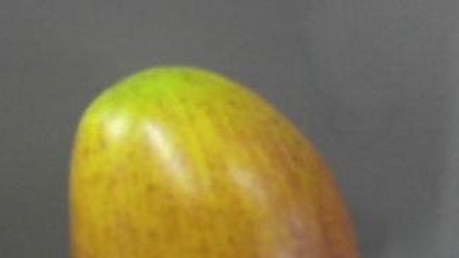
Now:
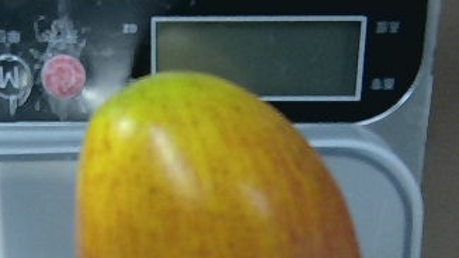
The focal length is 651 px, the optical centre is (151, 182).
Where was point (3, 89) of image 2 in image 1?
out of view
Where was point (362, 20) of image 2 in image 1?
out of view
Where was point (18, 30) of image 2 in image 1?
out of view
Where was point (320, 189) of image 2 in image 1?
moved
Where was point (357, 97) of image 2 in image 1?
out of view
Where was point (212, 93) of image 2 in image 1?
moved
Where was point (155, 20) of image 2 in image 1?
out of view
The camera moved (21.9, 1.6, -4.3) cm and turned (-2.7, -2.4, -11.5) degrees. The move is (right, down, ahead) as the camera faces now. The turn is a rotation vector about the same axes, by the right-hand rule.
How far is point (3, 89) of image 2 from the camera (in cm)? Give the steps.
Same point in image 1: out of view, so can't triangulate
Depth by eye ≈ 16.8 cm
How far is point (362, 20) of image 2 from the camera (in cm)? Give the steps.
Same point in image 1: out of view, so can't triangulate
Depth by eye ≈ 16.2 cm
